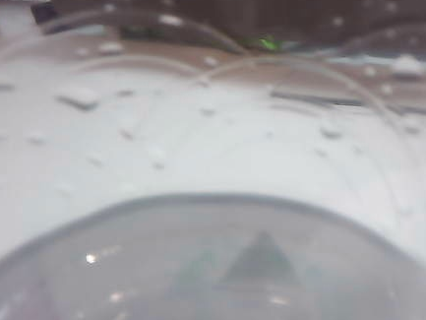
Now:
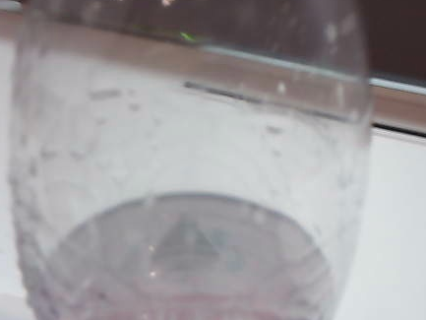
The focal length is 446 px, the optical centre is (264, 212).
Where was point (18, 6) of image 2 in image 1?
[101, 32]
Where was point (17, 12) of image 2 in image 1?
[100, 38]
